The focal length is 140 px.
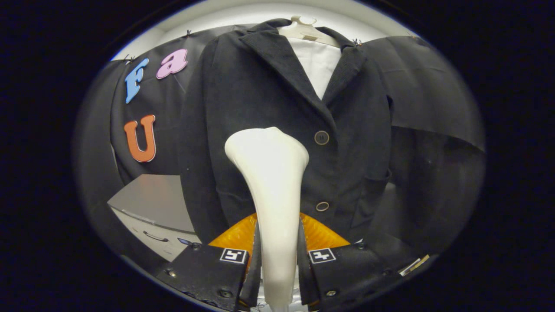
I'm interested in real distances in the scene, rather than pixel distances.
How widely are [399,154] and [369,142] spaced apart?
644mm

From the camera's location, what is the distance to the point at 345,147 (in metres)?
0.201

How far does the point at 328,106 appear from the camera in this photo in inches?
7.19

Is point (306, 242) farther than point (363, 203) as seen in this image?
No

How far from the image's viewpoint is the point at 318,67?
18.4 centimetres

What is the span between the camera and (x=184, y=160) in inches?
6.62

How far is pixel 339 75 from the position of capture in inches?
6.75

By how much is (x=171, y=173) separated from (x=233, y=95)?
0.723 metres

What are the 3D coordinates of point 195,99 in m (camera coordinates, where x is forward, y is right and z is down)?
(0.160, -0.127, -0.098)

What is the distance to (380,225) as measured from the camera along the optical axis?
61.1cm

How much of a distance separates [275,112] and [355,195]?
20.4 cm

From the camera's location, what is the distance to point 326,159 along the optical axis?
7.29 inches

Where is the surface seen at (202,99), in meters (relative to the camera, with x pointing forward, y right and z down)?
(0.165, -0.117, -0.099)

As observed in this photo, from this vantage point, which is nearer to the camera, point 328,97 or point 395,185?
point 328,97

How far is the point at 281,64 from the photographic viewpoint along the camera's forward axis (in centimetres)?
14.9

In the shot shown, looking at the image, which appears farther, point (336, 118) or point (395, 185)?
point (395, 185)

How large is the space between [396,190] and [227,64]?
971 millimetres
